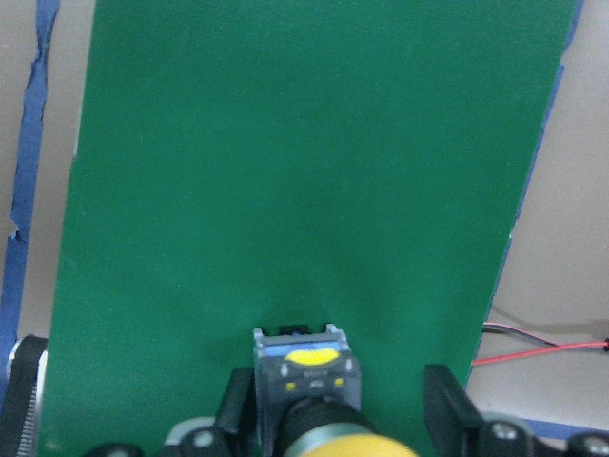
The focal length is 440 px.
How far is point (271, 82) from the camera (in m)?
0.141
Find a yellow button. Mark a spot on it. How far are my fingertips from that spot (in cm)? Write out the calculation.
Where the fingertips would meet: pixel (338, 388), depth ~ 16.0 cm
Yellow button: pixel (314, 357), depth ~ 13.6 cm
Forward = object depth - fingertip depth = 13.6 - 16.0 = -2.4 cm
Right of the fingertips ~ -0.9 cm
Down from the fingertips ~ -1.8 cm
Straight-line distance = sqrt(forward**2 + right**2 + down**2) = sqrt((-2.4)**2 + (-0.9)**2 + (-1.8)**2) = 3.1 cm
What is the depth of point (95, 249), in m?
0.145
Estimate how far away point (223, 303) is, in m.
0.153
